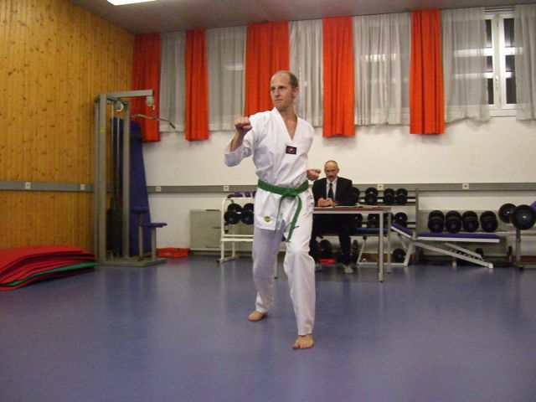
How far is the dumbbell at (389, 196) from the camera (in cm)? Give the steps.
Endpoints: (389, 188), (389, 205)
Physical span ≈ 22.2 cm
Span in the image = 205 - 188 = 17 px
Focal length ≈ 590 px
Distance = focal length × physical span / span in the image = 590 × 22.2 / 17 = 770.5 cm
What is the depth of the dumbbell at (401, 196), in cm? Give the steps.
Endpoints: (401, 188), (401, 205)
Physical span ≈ 22.0 cm
Span in the image = 205 - 188 = 17 px
Distance = focal length × physical span / span in the image = 590 × 22.0 / 17 = 763.5 cm
